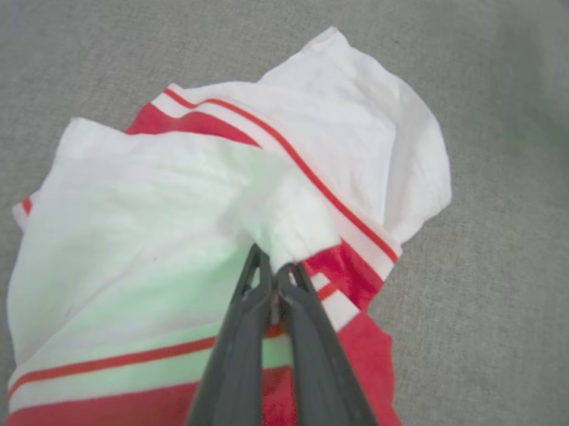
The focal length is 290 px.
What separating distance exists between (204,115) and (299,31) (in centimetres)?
10.6

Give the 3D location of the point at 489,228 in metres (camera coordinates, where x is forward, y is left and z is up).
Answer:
(0.215, -0.149, -0.011)

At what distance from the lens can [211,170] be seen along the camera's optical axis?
0.496 ft

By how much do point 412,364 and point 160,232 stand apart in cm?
16.2

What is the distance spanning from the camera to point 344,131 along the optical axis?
18.6 cm

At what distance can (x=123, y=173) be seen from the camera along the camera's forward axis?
0.15m

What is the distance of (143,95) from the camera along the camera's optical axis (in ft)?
0.58

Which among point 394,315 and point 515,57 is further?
point 515,57

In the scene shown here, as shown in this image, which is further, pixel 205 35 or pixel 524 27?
pixel 524 27

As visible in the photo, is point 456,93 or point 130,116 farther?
point 456,93

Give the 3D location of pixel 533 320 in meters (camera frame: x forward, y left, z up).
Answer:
(0.206, -0.175, -0.076)

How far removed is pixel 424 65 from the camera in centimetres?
22.9

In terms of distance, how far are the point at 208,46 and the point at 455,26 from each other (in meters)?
0.22

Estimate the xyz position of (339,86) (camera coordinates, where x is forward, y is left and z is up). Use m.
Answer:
(0.199, -0.038, 0.087)

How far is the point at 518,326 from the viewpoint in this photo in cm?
20.3

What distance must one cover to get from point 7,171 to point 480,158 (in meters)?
0.32

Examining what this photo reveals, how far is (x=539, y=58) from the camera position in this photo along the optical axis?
0.27 meters

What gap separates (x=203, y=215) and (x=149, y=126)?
2.89 inches

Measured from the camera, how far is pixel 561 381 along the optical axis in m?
0.20

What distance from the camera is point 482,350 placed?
0.19 m

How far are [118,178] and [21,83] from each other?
10.3cm
